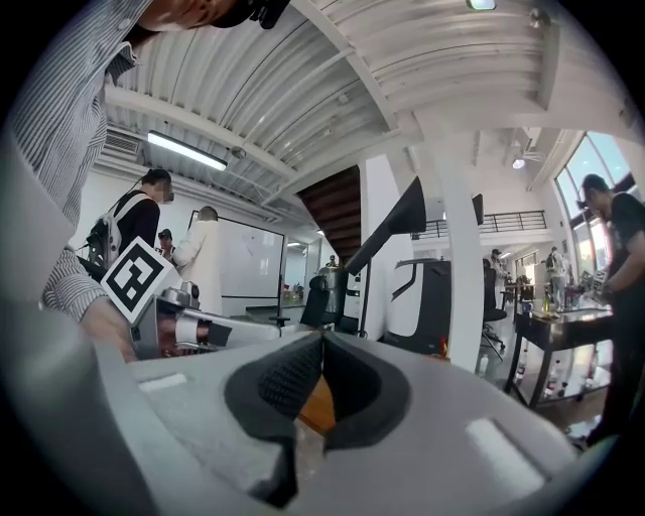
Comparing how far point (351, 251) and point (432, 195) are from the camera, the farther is point (432, 195).
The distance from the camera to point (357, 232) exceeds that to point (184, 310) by 2.8 m.
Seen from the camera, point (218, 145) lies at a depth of 1.7 m.
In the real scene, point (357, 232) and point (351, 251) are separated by 0.4 m, point to point.
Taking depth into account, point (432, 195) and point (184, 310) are 8.5 m apart.
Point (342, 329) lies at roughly 2.3 m from the camera.
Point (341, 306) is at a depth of 2.5 m.
